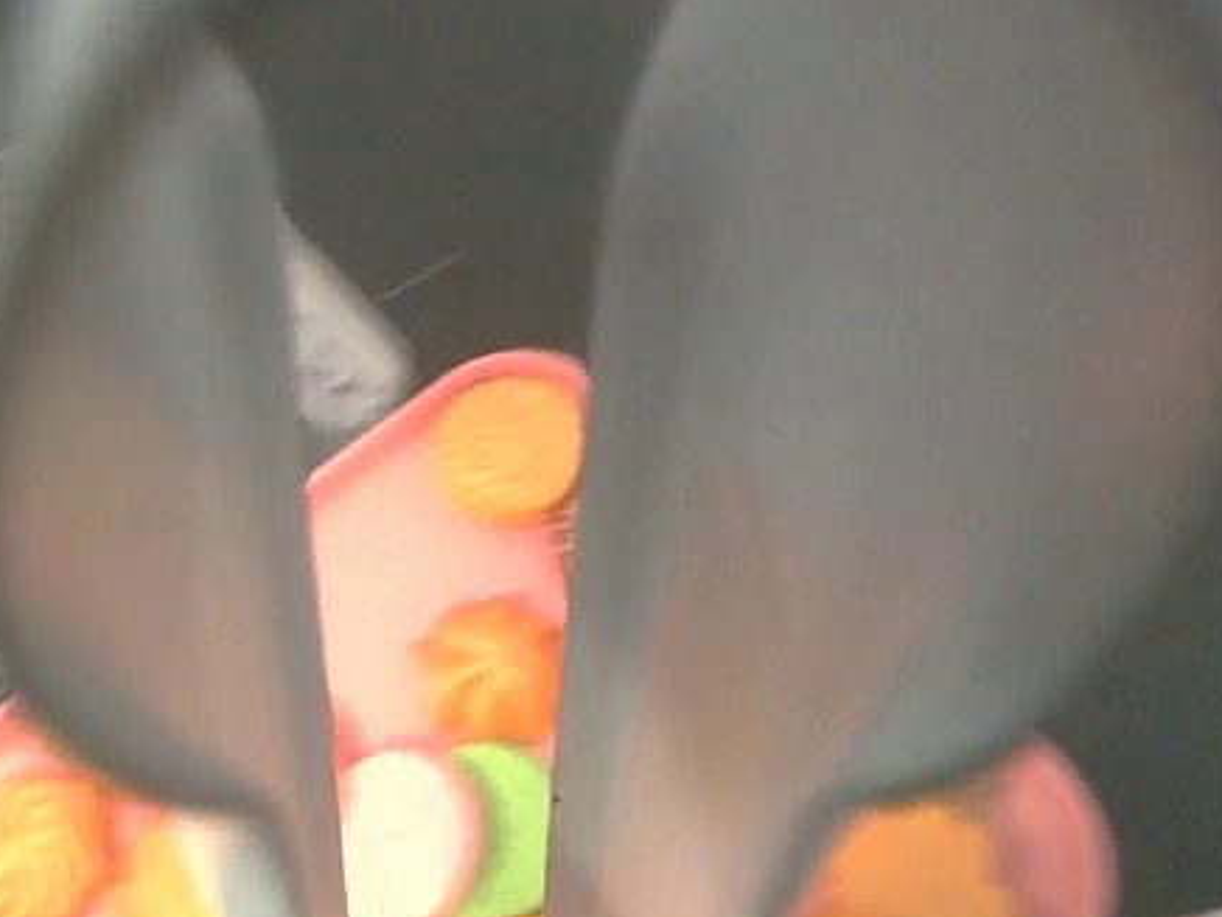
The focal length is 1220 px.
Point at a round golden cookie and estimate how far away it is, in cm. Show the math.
Pixel: (514, 424)
Edge pixels: (435, 451), (581, 451)
Span in the image = 581 − 435 = 146 px
Physical span ≈ 4.3 cm
Distance from the camera = focal length × physical span ÷ span in the image = 1220 × 4.3 ÷ 146 = 35.9 cm
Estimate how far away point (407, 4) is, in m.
0.519
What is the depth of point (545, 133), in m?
0.468
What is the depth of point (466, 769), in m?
0.306
